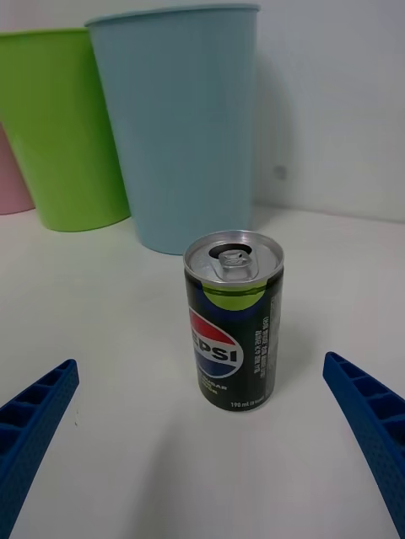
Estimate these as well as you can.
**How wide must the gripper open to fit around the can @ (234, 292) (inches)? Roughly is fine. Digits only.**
2

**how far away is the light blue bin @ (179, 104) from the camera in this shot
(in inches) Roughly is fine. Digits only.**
11

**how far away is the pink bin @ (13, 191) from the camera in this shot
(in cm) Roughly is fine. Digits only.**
49

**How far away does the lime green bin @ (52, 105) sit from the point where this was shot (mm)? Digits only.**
356

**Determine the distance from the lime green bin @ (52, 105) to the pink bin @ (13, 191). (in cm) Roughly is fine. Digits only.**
19

